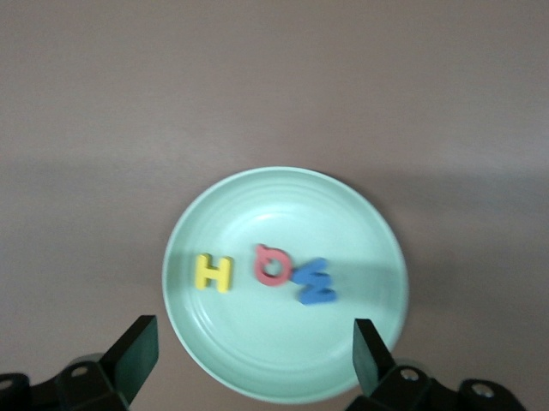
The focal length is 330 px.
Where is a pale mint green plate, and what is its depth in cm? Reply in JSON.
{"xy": [275, 348], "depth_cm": 29.9}
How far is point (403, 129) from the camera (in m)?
0.274
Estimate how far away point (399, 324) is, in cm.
26.2
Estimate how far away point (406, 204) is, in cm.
28.0
